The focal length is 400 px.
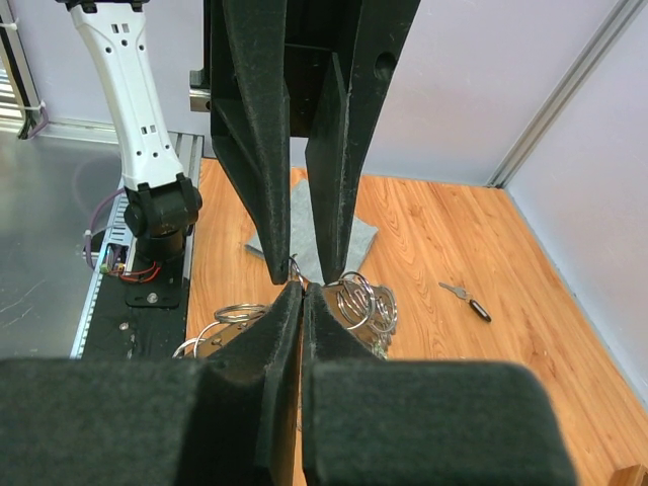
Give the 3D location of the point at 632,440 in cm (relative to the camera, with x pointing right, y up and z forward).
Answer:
(46.4, -29.9, 58.2)

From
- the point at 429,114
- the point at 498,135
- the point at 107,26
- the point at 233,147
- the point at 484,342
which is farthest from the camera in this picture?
the point at 498,135

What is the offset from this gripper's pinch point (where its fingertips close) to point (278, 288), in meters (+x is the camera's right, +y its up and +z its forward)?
(-0.058, -0.054, 0.461)

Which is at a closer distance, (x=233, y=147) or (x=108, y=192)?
(x=233, y=147)

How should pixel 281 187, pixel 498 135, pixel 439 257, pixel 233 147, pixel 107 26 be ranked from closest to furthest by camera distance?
pixel 281 187
pixel 233 147
pixel 107 26
pixel 439 257
pixel 498 135

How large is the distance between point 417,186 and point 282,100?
0.788 metres

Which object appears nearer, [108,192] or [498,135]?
[108,192]

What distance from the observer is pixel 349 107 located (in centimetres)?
13.9

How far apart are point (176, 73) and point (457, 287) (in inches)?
25.01

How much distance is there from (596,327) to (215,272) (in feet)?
2.277

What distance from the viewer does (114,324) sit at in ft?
1.661

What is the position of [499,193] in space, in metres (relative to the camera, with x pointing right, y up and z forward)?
(0.431, 0.112, 0.946)

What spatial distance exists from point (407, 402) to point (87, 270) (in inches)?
24.29

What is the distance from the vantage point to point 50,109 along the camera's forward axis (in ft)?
2.343

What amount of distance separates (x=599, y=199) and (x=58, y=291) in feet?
3.031

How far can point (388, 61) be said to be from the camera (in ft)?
0.452

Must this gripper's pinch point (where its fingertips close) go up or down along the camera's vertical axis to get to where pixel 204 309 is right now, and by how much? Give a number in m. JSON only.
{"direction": "down", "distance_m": 0.078}

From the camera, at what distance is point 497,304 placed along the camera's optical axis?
70.1 centimetres

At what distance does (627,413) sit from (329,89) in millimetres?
740

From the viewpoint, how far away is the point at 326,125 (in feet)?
0.522

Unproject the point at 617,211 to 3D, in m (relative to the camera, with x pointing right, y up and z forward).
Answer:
(0.542, 0.054, 0.713)

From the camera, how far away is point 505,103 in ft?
2.769

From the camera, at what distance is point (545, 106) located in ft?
2.806

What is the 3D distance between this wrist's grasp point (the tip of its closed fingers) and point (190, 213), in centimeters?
39.9

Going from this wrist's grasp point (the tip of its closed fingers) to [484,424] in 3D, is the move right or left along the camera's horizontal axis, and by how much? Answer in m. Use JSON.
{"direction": "right", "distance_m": 0.019}

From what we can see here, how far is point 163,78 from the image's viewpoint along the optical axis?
710mm

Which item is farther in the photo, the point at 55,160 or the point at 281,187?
the point at 55,160
